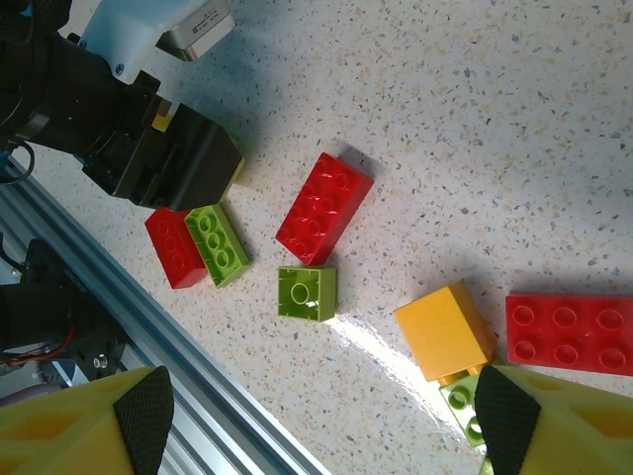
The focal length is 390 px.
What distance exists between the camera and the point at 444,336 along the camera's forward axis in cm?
18.4

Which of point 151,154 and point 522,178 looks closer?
point 522,178

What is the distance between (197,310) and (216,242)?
0.207 feet

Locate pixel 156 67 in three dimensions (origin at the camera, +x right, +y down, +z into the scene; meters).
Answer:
(-0.144, -0.155, 0.343)

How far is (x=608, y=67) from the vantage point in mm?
175

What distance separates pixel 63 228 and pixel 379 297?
1.272 feet

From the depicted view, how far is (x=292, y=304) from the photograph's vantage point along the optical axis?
0.243m

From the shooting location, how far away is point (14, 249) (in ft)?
1.631

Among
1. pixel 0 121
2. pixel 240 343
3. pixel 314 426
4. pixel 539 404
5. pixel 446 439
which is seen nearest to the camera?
pixel 539 404

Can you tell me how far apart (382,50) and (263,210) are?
130mm

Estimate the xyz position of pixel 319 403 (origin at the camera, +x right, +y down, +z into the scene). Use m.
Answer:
(0.001, 0.107, 0.257)

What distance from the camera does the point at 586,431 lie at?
60 mm

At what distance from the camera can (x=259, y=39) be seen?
0.282m

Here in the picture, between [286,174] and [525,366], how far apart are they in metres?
0.184

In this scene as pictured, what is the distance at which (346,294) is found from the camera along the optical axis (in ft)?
0.807

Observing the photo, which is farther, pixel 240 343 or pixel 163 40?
pixel 240 343

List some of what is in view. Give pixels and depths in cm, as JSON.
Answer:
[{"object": "red brick", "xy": [323, 208], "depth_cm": 22.9}]

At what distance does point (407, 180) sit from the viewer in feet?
0.737
